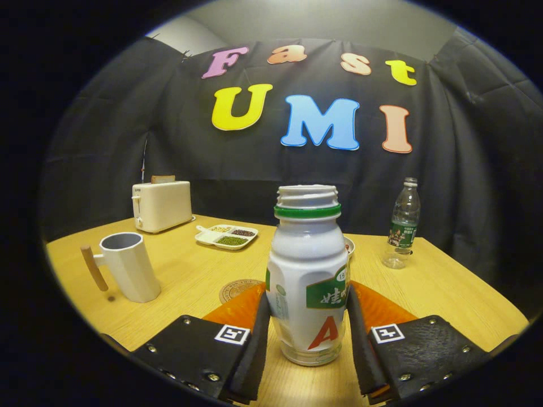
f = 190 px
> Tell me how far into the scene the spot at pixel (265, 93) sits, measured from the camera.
30.8 inches
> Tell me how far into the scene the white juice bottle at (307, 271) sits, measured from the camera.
3.6 inches
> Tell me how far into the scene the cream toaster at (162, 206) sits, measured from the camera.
21.0 inches
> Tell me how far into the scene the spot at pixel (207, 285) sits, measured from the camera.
10.7 inches
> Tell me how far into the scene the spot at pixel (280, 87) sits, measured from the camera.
29.9 inches
